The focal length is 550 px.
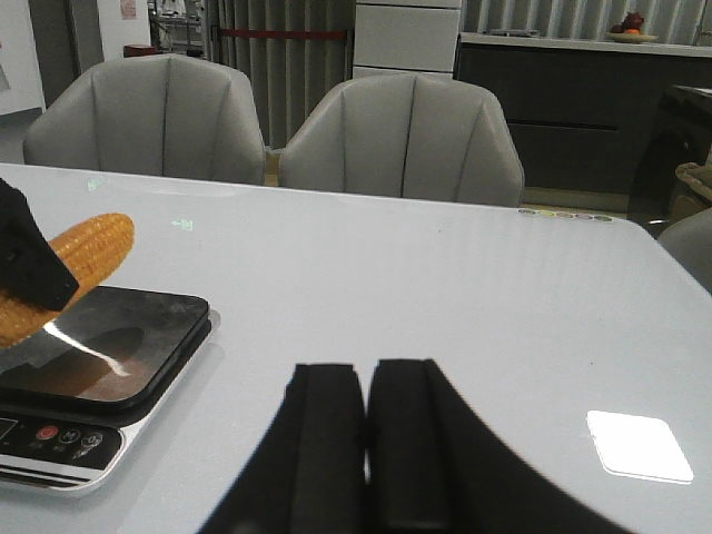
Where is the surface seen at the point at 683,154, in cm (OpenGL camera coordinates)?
(104.1, 31.4, -174.0)

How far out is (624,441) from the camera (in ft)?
1.267

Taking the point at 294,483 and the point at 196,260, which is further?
the point at 196,260

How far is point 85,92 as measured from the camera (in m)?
1.143

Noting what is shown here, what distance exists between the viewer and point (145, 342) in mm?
401

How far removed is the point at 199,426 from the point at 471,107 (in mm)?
893

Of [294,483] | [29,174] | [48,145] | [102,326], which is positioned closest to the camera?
[294,483]

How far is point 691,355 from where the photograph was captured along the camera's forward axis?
0.492 meters

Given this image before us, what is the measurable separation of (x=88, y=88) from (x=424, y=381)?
1233 millimetres

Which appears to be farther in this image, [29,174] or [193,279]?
[29,174]

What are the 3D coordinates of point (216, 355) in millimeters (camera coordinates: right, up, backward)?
(-113, -84, -453)

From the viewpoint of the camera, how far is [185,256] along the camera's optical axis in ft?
2.080

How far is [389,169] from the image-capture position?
3.793 feet

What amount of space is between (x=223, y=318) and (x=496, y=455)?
1.468ft

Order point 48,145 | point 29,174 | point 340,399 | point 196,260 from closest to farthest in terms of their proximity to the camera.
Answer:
point 340,399 < point 196,260 < point 29,174 < point 48,145

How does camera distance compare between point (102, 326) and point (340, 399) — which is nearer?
point (340, 399)

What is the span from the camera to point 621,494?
34.1 centimetres

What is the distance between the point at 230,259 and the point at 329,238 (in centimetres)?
13.6

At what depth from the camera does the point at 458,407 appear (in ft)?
0.335

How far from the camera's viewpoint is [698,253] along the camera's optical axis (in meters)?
0.714

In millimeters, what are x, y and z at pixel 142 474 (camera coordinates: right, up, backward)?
(-127, -133, -334)

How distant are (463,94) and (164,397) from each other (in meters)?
0.919

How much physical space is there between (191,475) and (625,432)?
0.980ft
